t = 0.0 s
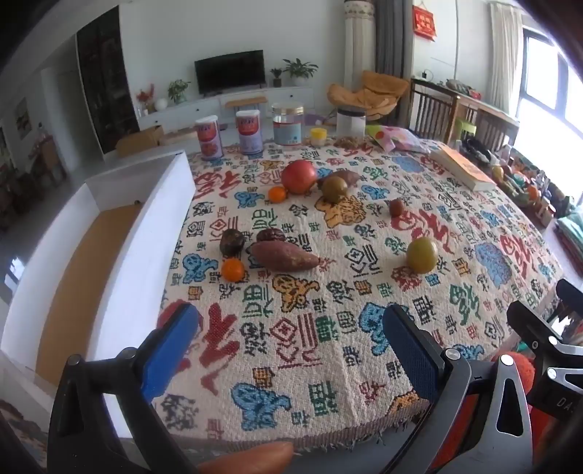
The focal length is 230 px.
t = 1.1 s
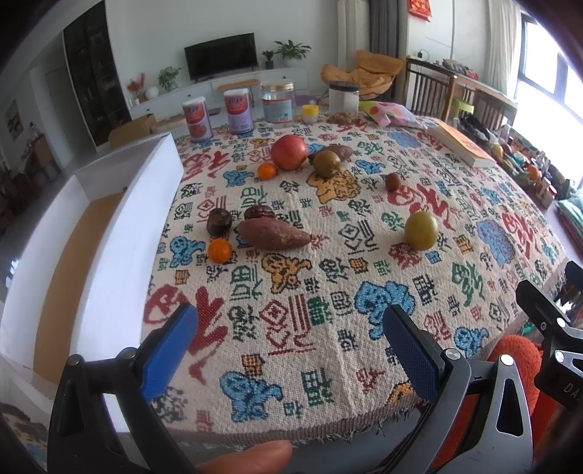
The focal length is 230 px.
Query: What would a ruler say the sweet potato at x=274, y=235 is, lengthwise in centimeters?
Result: 9.3
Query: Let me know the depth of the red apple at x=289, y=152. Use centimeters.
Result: 37.0
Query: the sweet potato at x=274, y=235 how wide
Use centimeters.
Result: 3.9
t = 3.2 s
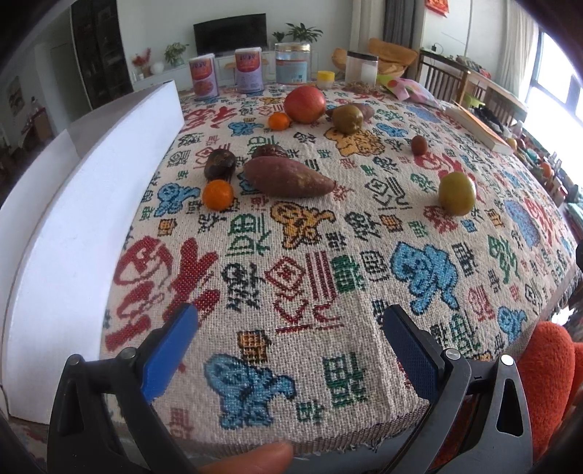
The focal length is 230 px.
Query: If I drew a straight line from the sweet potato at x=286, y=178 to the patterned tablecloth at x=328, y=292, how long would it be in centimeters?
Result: 11.1
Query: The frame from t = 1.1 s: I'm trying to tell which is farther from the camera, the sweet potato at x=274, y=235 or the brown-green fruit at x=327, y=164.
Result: brown-green fruit
